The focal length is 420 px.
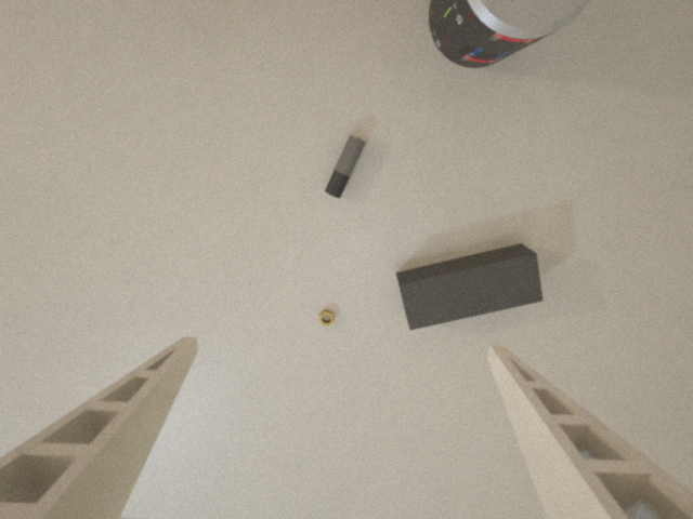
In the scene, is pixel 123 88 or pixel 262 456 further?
pixel 262 456

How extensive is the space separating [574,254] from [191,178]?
13.20 inches

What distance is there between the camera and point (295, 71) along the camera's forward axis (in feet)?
1.090

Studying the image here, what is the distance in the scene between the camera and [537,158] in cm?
34.7

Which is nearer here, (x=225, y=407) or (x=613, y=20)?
(x=613, y=20)

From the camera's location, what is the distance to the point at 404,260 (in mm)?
373

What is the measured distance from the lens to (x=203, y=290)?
385 millimetres

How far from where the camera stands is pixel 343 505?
0.450 m

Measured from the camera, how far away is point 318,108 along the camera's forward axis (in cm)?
33.9

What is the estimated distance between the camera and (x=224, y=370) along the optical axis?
408 mm

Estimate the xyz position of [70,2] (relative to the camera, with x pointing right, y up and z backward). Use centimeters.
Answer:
(-20.9, 19.5, -32.2)

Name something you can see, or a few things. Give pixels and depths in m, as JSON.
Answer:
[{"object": "block", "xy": [470, 285], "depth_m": 0.344}, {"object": "battery", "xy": [344, 167], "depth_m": 0.338}, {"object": "nut", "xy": [326, 321], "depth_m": 0.388}]

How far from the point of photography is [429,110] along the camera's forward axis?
338mm

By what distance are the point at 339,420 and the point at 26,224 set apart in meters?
0.337

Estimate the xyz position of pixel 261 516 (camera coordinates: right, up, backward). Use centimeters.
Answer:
(-9.2, -27.7, -45.7)

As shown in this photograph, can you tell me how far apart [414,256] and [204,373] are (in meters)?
0.230

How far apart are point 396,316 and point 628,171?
0.744 ft
